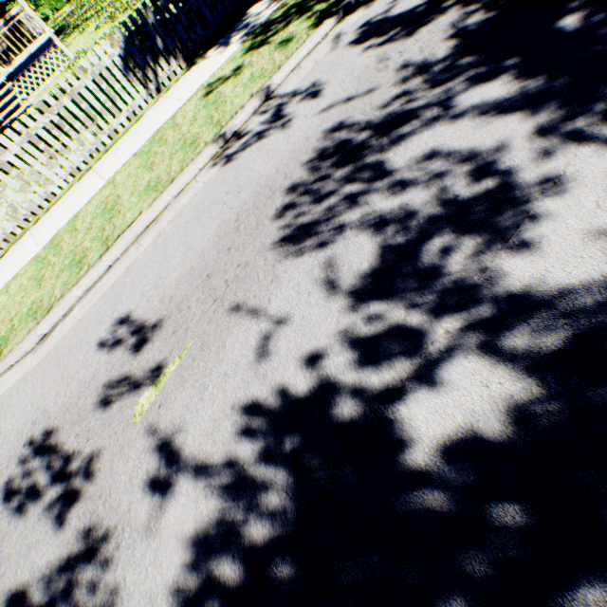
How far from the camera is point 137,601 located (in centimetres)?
231

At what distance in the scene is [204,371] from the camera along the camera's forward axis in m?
3.04

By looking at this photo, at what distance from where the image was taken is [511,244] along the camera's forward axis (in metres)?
2.41

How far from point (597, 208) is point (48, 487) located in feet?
18.3

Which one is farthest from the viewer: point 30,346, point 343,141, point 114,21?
point 114,21

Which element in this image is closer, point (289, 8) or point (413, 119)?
point (413, 119)

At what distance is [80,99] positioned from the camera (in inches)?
241

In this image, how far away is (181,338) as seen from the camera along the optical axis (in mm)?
3373

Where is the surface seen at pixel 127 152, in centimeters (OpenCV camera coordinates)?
(-355, -305, 612)

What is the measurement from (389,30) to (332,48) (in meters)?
0.93

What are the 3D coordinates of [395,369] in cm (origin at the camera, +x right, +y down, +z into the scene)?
(70, 51, 233)

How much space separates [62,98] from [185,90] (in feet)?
7.64

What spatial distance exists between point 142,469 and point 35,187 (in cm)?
664

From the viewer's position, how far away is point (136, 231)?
15.2 feet

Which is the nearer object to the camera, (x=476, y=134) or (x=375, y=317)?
(x=375, y=317)

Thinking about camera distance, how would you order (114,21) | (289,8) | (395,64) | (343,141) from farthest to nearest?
(114,21) → (289,8) → (395,64) → (343,141)

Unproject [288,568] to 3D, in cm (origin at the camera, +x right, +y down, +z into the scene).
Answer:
(-10, 177, 202)

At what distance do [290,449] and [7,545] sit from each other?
3172 mm

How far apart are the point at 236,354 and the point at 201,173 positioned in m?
3.32

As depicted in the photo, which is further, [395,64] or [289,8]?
[289,8]

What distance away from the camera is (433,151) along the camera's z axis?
3.15 metres

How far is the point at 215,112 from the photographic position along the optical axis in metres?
5.35

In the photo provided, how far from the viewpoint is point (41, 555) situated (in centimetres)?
282
